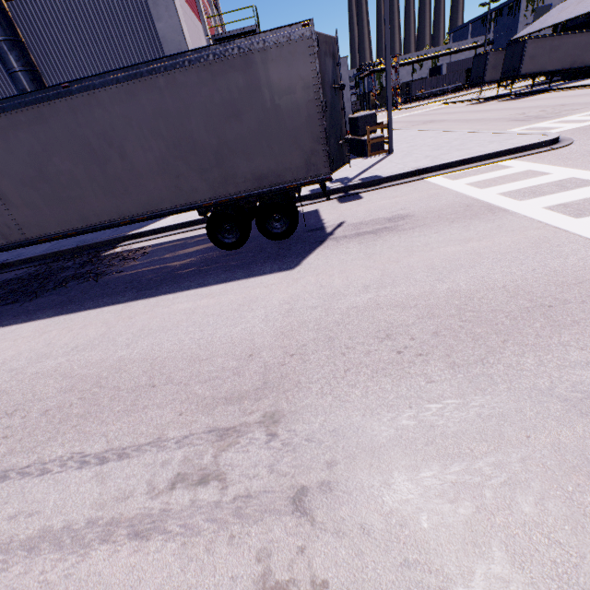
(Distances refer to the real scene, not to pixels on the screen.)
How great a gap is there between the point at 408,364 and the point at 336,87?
6.22 m

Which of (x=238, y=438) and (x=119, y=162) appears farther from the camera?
(x=119, y=162)

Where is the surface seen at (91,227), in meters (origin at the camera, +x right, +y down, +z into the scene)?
(-4.95, -1.65, 7.19)

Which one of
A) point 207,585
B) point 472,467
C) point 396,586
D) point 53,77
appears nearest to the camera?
point 396,586

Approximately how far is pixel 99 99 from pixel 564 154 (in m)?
12.5

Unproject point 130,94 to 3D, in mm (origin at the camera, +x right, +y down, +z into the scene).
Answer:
(-3284, -4001, 5887)

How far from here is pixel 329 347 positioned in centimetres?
375

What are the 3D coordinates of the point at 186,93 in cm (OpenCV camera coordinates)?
(-217, -404, 591)

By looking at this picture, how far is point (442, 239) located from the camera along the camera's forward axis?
573cm

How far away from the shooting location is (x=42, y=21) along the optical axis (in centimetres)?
1097

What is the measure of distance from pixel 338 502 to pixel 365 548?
320 millimetres

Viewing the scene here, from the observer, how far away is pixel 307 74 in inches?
229

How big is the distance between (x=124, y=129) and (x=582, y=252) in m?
8.54

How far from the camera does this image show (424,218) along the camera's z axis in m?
6.80

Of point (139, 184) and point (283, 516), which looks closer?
point (283, 516)

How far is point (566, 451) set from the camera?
2.23 m

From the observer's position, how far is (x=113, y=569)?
2172 mm

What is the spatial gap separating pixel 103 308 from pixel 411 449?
627 cm

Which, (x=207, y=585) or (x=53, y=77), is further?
(x=53, y=77)

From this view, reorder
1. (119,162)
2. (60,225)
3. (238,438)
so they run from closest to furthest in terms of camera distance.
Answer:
(238,438) < (119,162) < (60,225)

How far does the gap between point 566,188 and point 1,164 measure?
494 inches

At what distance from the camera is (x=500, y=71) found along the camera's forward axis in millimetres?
31484

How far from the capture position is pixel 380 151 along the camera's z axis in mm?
14391
